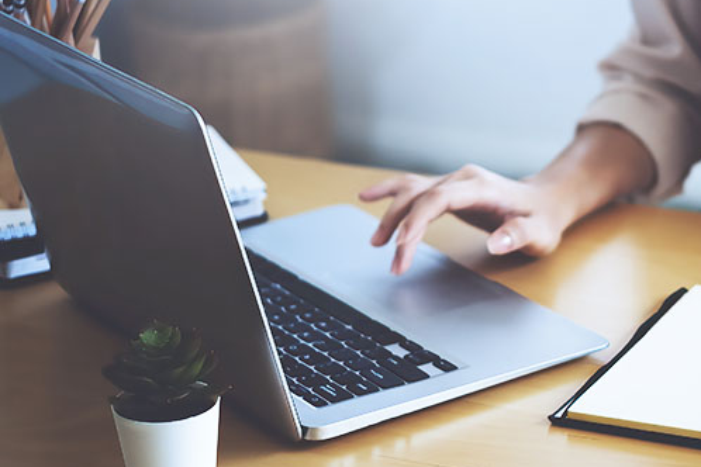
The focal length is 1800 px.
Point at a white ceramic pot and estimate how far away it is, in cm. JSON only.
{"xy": [171, 457], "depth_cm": 95.4}
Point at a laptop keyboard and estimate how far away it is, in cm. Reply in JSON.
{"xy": [335, 342], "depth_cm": 111.1}
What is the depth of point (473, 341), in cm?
113.4
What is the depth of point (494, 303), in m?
1.197
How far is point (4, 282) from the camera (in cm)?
122.8
